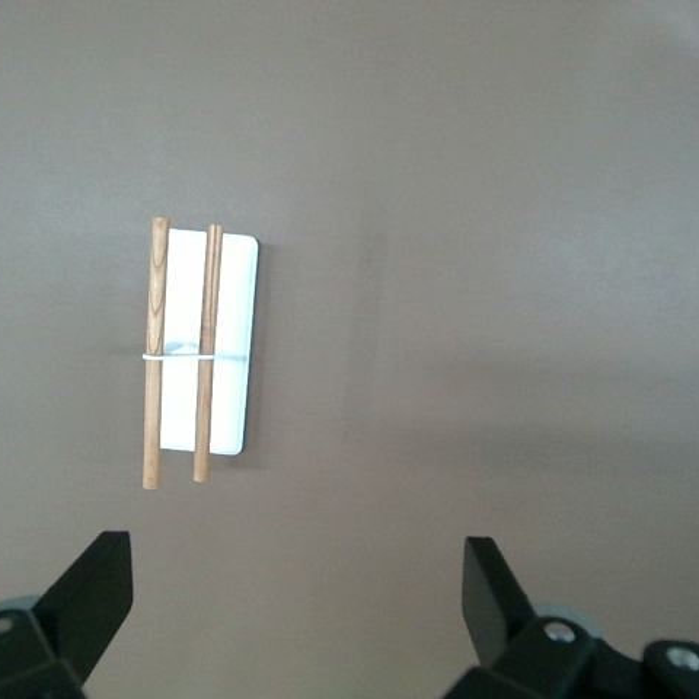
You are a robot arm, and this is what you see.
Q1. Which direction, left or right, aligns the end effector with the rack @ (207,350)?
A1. left

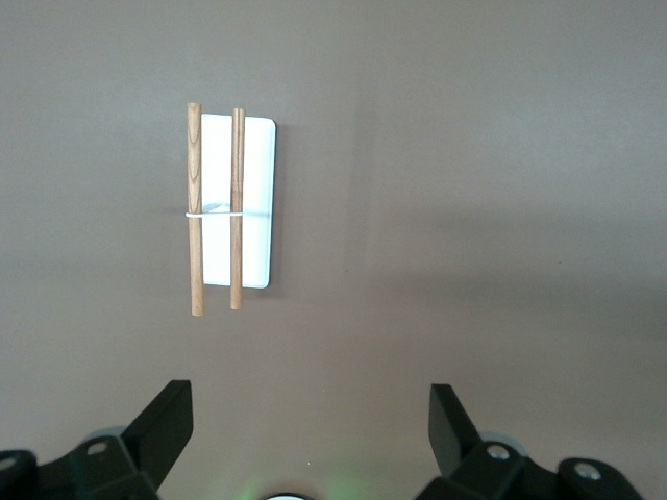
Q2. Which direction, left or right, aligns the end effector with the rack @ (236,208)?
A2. left

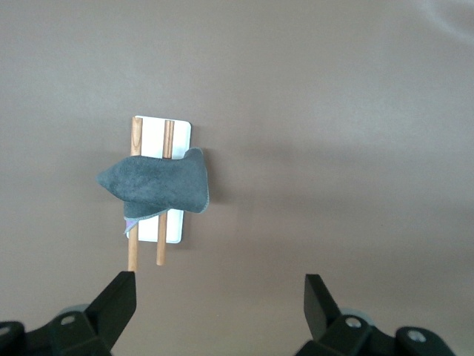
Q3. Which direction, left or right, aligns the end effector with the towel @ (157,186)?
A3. left

